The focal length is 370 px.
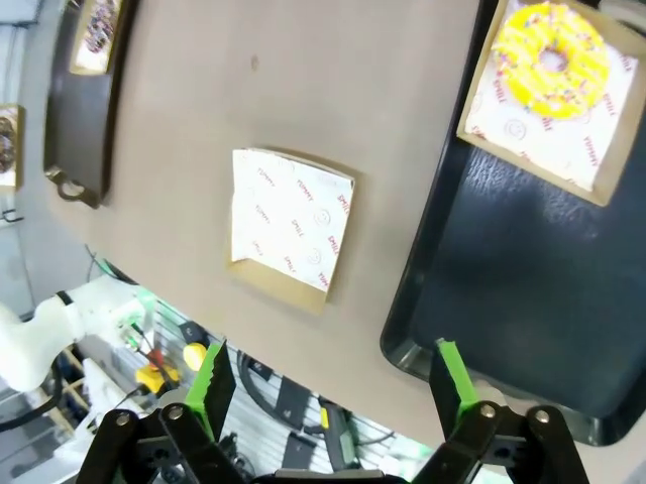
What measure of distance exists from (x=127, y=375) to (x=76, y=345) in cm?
272.6

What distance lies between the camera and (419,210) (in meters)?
0.325

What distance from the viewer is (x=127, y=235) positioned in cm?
53.2

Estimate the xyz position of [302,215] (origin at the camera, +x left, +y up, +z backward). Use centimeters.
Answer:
(2.3, 3.7, -37.8)

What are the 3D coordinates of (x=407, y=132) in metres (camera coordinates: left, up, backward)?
(-0.075, 0.107, -0.312)

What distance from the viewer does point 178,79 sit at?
0.413 meters

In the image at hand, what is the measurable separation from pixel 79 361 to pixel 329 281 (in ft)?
12.011

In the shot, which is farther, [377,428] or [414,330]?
[377,428]

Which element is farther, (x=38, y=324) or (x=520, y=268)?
(x=38, y=324)

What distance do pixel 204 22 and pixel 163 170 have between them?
20.6 cm

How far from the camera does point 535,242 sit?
278 millimetres

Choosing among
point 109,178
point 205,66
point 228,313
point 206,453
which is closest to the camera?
point 206,453

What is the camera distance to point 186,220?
1.513 ft

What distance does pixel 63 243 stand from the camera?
8.040 ft

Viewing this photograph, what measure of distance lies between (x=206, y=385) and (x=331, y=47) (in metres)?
0.325

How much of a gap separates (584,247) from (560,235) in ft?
0.085

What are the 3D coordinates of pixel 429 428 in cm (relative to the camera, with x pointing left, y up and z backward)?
(-12.1, -20.3, -37.3)

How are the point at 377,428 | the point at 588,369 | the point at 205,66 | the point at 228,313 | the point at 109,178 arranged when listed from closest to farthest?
the point at 588,369
the point at 205,66
the point at 228,313
the point at 109,178
the point at 377,428

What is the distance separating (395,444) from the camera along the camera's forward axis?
1.861 ft

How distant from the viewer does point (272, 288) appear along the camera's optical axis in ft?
1.327

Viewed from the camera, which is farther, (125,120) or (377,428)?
(377,428)

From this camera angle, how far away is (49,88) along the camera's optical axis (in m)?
0.554

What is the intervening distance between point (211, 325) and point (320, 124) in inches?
12.15
